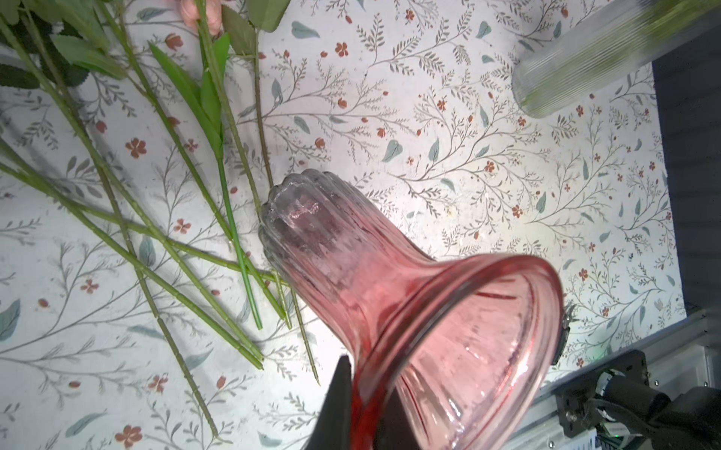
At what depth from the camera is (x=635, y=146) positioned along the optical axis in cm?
45.1

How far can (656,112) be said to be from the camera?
47.0 centimetres

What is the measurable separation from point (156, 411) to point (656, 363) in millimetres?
758

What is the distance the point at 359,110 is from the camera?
303 millimetres

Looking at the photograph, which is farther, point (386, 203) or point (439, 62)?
point (439, 62)

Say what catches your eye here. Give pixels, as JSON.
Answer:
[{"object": "pink ribbed glass vase", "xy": [389, 296]}]

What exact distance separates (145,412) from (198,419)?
4.6 cm

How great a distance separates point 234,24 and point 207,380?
33.7 centimetres

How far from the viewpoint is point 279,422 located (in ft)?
0.88

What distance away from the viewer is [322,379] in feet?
0.93

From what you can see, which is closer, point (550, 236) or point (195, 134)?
point (195, 134)

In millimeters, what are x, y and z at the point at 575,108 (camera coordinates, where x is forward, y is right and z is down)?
(411, 349, -178)

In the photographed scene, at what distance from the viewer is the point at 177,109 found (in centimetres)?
24.8

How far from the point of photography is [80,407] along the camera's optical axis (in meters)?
0.22

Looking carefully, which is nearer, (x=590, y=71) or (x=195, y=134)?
(x=195, y=134)

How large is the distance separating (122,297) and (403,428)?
0.29 meters

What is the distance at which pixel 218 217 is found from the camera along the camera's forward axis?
25.5 cm

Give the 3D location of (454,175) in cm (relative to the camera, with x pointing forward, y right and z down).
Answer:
(34.1, 12.7, -6.3)
